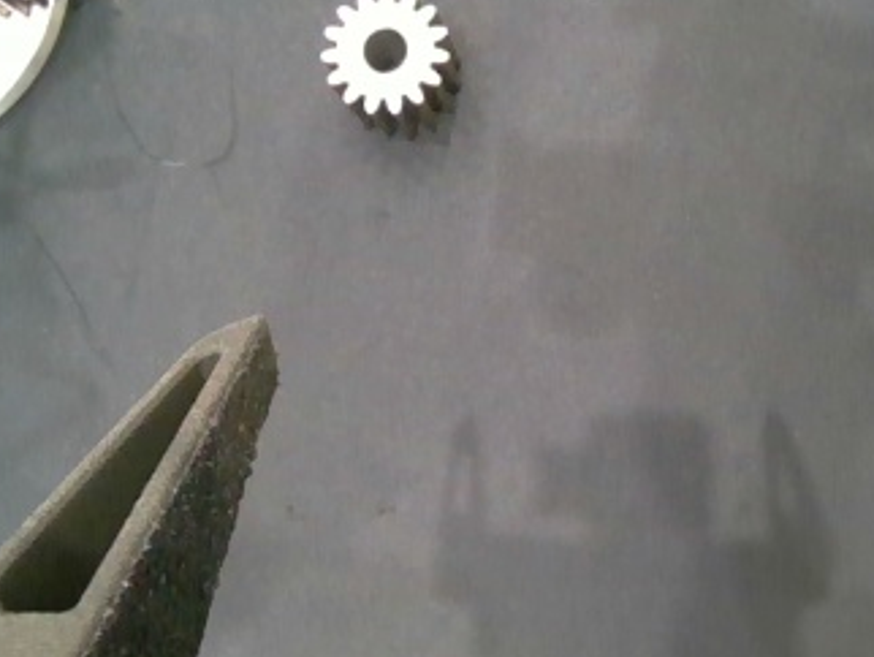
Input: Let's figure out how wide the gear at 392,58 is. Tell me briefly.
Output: Close to 4.4 centimetres.
